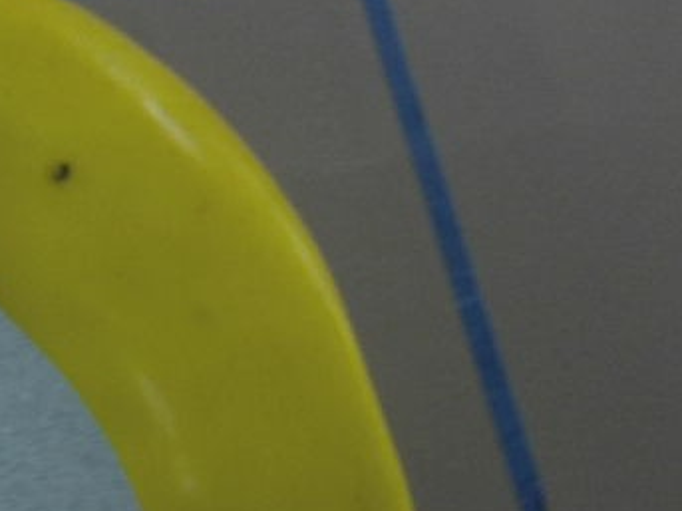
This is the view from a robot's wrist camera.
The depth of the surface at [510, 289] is 0.337 metres.
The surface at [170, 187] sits 0.118 metres from the camera.
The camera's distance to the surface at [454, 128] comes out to 0.346 metres.
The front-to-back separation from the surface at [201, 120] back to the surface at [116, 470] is 0.105 metres.
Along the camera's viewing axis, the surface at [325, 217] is 0.323 metres out.
